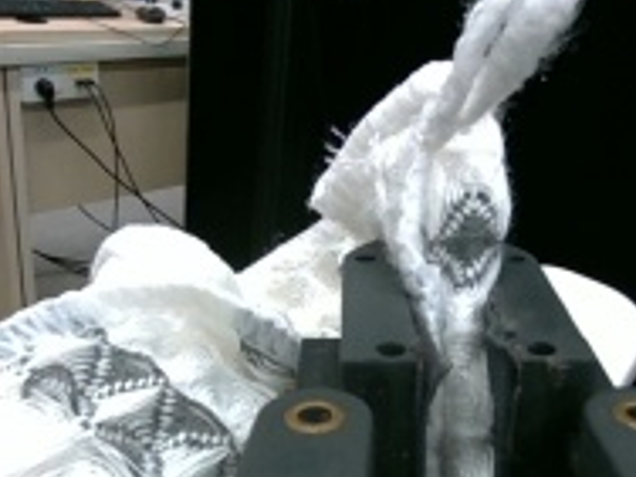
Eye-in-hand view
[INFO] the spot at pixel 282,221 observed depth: 164.8 centimetres
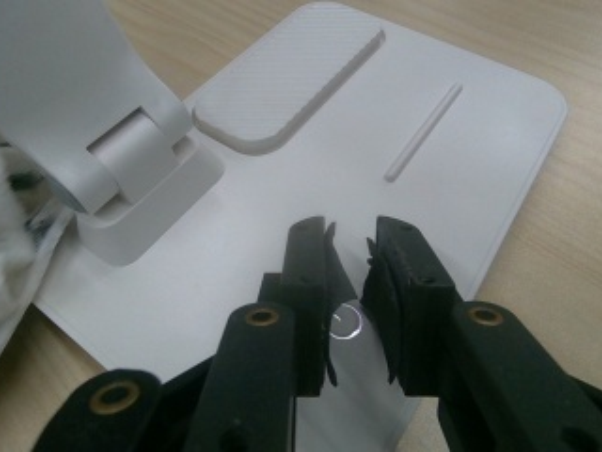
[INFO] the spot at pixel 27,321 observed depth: 12.9 centimetres
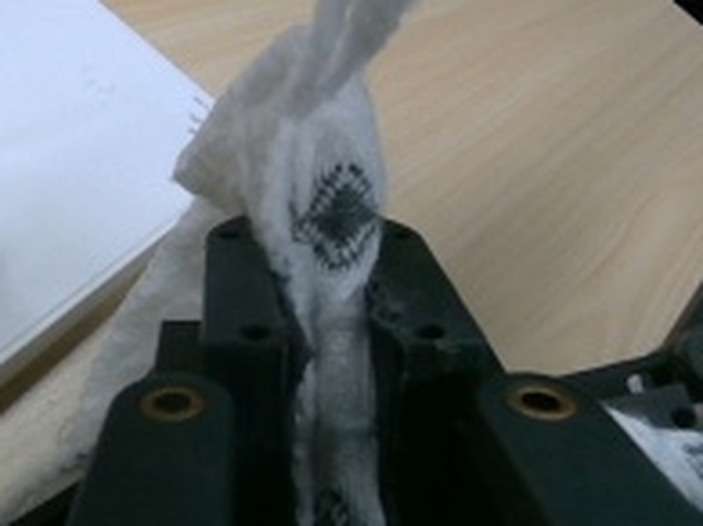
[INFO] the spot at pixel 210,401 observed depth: 6.8 centimetres
